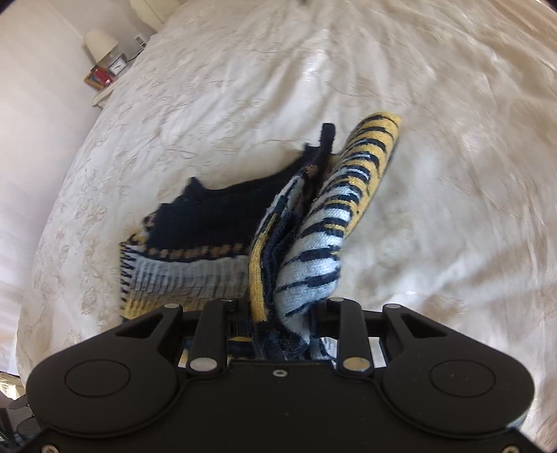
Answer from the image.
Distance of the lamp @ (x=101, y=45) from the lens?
About 103.2cm

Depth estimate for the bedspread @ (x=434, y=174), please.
About 22.3cm

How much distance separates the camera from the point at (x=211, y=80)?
About 46.8cm

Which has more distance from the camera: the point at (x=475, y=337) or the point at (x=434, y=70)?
The point at (x=434, y=70)

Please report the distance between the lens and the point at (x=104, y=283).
About 34.7cm

